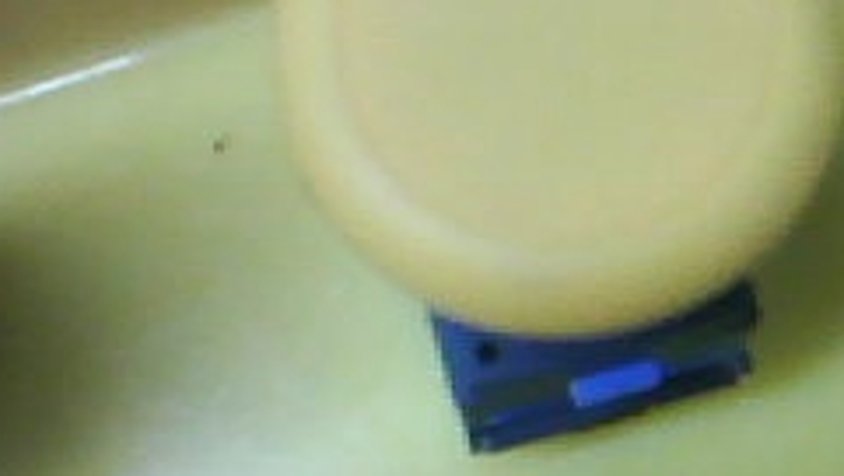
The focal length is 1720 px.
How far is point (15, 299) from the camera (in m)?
0.189
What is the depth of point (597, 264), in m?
0.114
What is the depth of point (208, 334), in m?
0.189
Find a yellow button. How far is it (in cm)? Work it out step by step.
Location: (562, 33)
Edges: (285, 77), (837, 31)
Size in pixels = √((837 - 285)² + (77 - 31)²) = 554 px
Physical size ≈ 3.7 cm
Distance from the camera = focal length · physical size / size in pixels = 1720 · 3.7 / 554 = 11.5 cm
